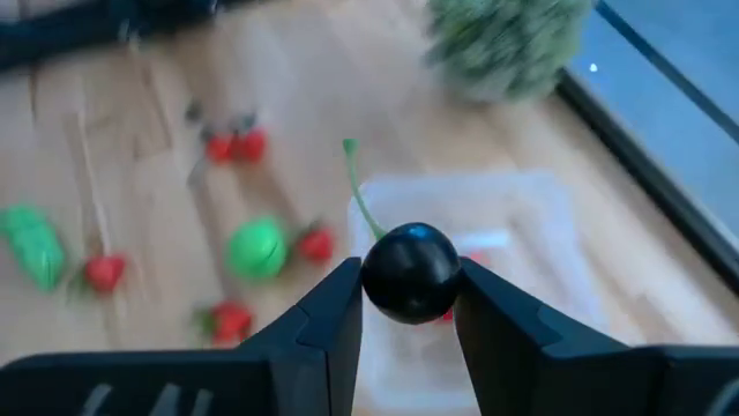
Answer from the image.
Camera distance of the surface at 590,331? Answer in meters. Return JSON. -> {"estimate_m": 0.065}
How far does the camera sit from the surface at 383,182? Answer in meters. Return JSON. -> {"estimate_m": 0.376}
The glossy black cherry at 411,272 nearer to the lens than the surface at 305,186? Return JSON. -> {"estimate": true}
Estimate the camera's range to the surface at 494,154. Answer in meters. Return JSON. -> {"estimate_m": 0.390}
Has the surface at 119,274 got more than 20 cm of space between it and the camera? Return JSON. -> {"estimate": true}
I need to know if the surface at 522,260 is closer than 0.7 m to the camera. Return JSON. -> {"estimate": true}
